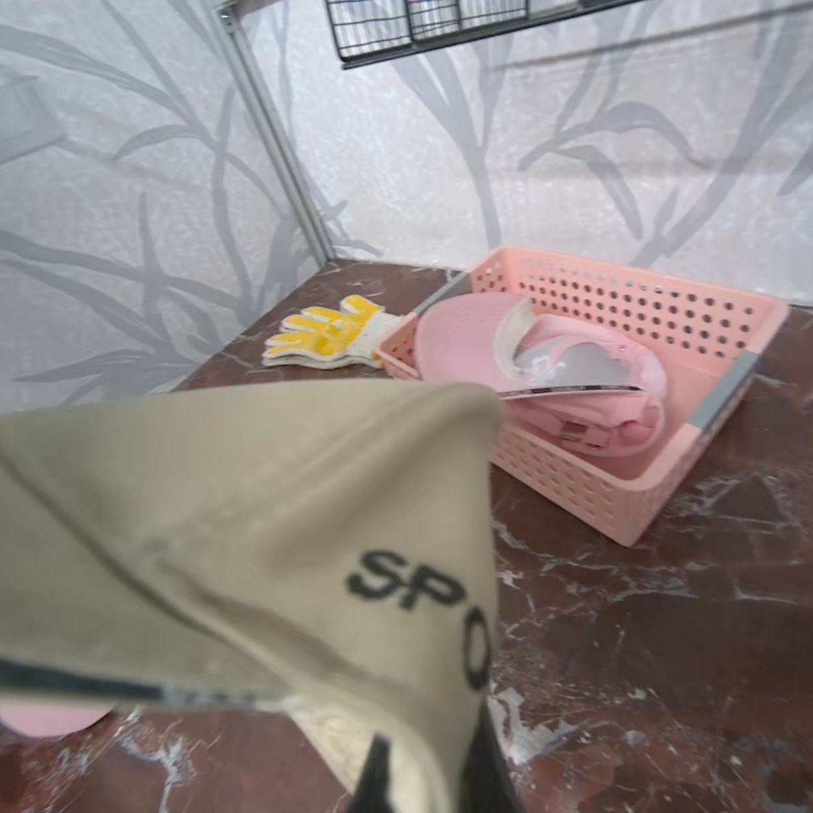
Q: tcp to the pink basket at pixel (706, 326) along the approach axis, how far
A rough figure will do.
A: Looks like 13 in.
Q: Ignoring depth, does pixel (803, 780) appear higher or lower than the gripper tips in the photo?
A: In the photo, pixel (803, 780) appears lower than the gripper tips.
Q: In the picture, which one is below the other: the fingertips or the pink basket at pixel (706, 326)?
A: In the picture, the fingertips are below the pink basket at pixel (706, 326).
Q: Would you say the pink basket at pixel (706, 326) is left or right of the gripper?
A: Looks like right.
